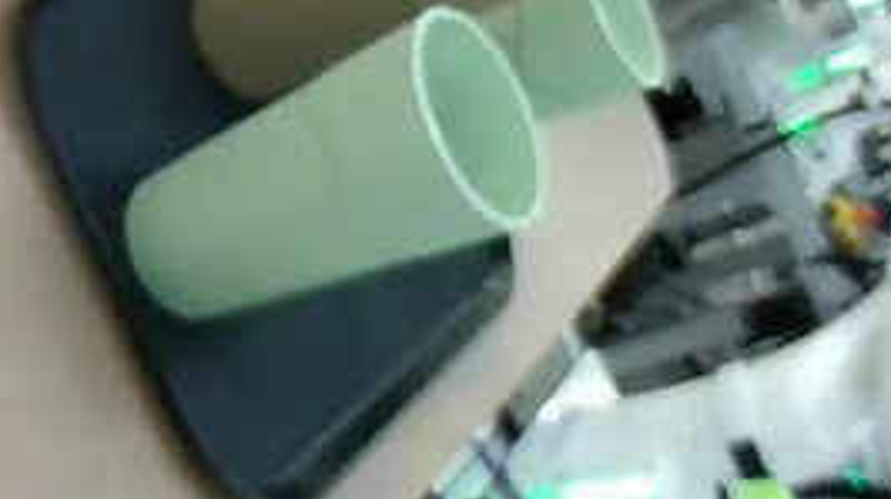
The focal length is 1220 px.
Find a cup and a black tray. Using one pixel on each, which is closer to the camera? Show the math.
Cup: at (403, 159), depth: about 41.4 cm
Black tray: at (276, 393), depth: about 54.5 cm
Compare the depths: 41.4 < 54.5
Closer to the camera: cup
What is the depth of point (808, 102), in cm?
227.9
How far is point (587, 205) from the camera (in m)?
0.906
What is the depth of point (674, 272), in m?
2.724
